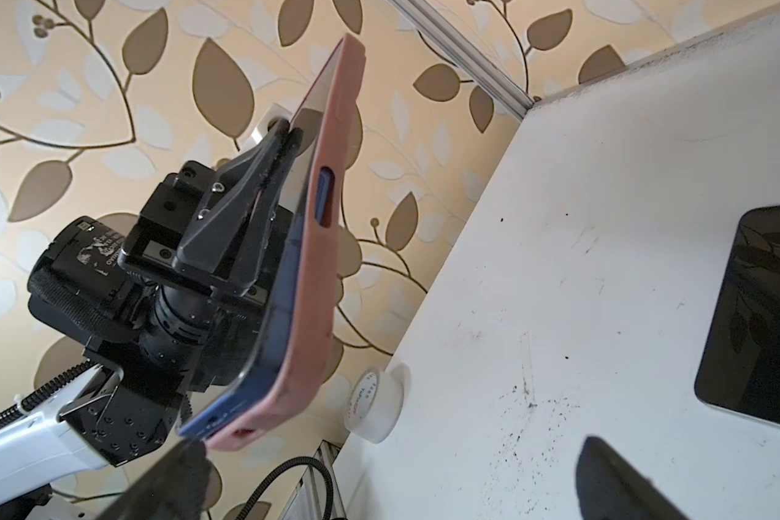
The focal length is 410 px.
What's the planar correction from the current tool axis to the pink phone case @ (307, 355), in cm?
left 1.8 centimeters; up 2.0 centimeters
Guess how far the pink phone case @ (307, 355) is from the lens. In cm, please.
9.4 centimeters
